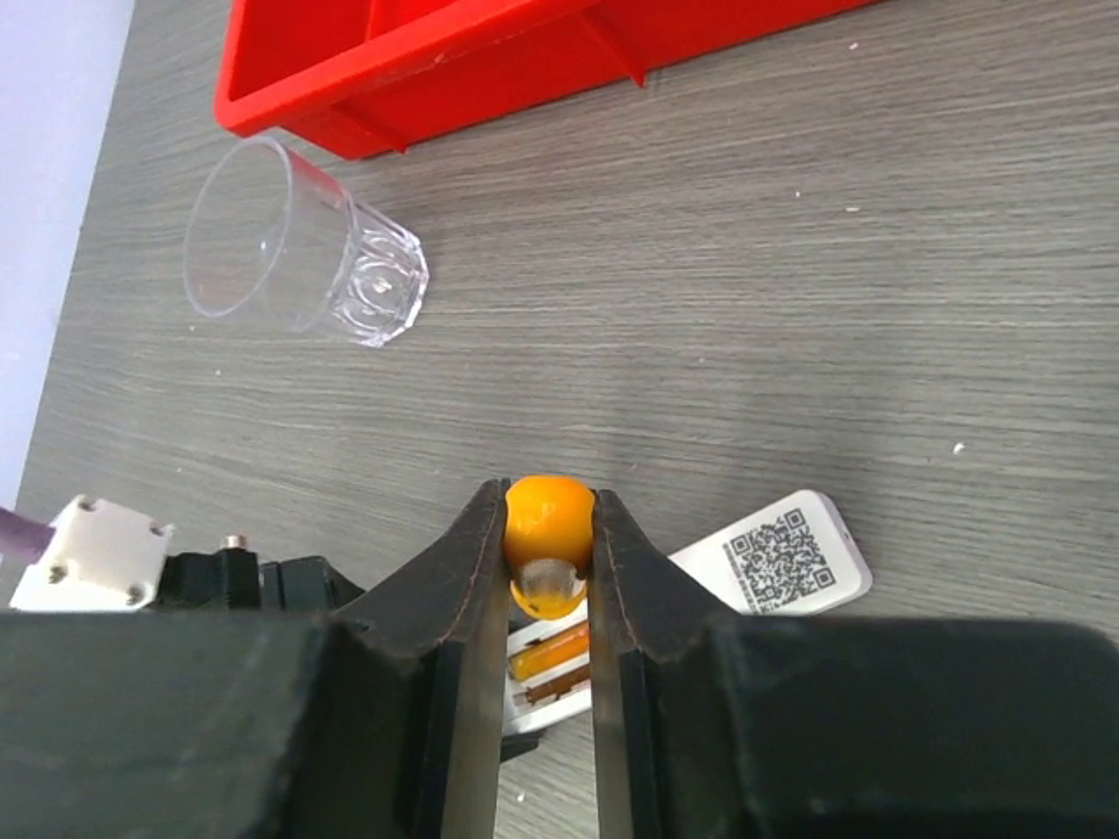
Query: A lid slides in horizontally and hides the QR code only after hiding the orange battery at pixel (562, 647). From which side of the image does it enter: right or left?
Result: left
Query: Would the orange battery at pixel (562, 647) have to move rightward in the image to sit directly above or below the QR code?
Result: yes
